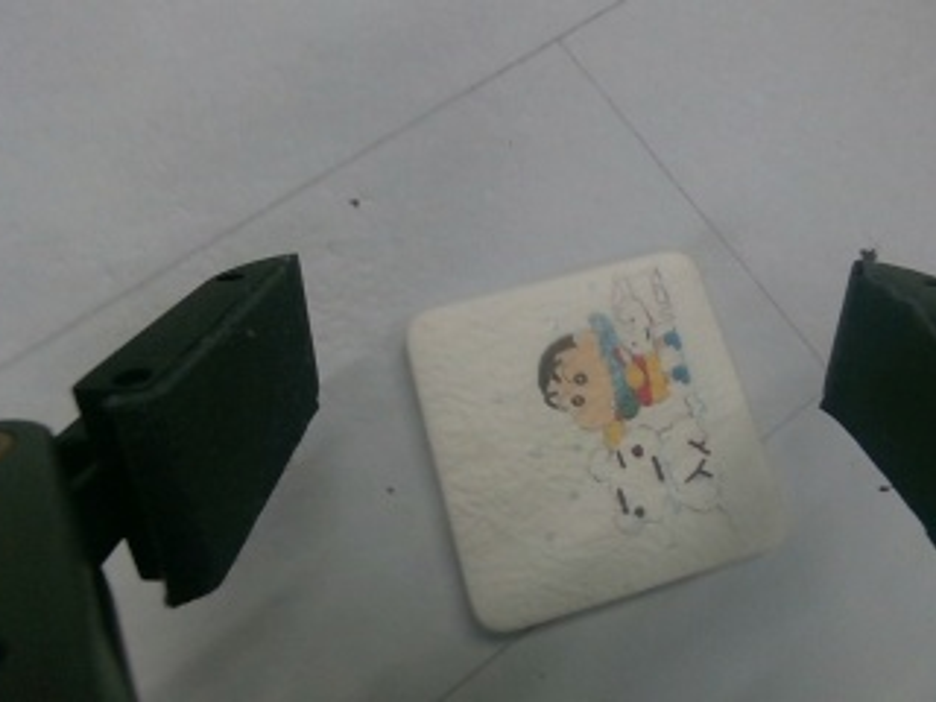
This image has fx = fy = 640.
Question: Give me the width of the small white square card at (592, 437), please. Report lengths in metres.
Answer: 0.06

